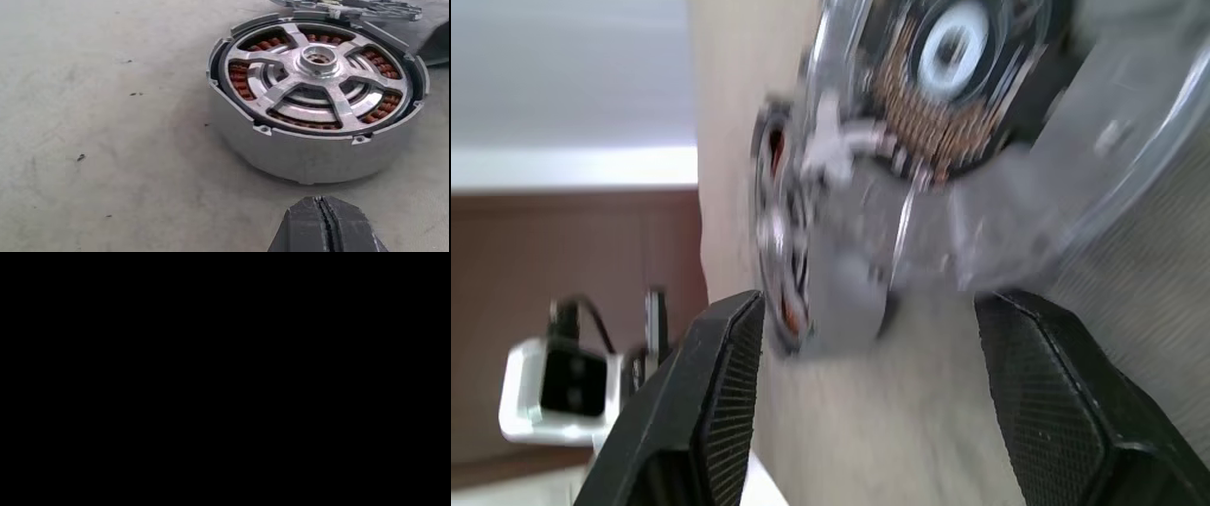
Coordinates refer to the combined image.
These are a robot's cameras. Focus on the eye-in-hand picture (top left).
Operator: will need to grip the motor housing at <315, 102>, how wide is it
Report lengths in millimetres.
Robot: ~87 millimetres
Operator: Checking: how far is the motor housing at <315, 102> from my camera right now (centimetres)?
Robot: ~15 centimetres
